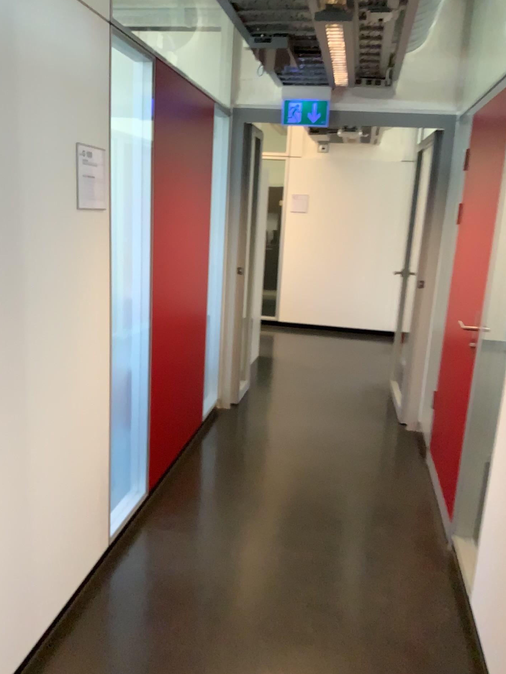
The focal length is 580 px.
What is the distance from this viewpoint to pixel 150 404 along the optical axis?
2.90 meters

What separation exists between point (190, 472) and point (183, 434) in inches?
10.1

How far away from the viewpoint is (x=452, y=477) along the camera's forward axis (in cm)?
295

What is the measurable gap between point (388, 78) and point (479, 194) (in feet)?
3.28

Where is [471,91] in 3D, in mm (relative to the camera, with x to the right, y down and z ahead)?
(1382, -1551, 3636)

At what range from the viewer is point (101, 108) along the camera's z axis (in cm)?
205

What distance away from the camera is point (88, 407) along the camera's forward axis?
2.16 m

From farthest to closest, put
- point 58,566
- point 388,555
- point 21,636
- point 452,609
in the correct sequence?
1. point 388,555
2. point 452,609
3. point 58,566
4. point 21,636

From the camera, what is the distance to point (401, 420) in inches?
167

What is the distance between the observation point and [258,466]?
348cm

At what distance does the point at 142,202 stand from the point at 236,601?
1.76 meters

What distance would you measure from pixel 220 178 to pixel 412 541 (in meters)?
2.57

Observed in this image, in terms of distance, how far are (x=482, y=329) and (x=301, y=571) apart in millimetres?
1328

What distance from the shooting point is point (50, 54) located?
5.52 feet

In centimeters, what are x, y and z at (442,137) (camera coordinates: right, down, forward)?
(127, -134, 386)

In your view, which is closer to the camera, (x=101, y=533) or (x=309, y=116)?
(x=101, y=533)

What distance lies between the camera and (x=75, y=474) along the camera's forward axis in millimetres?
2115

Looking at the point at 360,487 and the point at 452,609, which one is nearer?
the point at 452,609

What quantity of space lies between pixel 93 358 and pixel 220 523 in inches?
45.2

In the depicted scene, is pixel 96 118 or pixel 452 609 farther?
pixel 452 609

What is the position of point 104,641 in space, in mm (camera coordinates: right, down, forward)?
(-521, 1071, 2037)

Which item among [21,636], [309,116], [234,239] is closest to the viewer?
[21,636]

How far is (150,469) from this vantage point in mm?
3015
